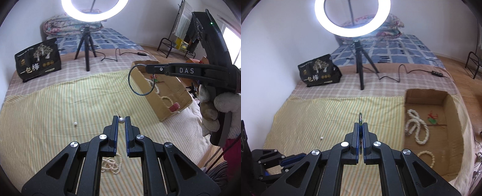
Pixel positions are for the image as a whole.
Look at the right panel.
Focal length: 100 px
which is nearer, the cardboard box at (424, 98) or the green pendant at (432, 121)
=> The green pendant
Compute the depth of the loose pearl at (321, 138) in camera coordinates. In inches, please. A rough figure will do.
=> 11in
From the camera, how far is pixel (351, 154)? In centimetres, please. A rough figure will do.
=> 7cm
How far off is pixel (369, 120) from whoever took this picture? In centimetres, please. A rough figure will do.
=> 29cm
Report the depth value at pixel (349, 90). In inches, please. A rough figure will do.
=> 16in
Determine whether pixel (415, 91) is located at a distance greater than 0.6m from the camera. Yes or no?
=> No
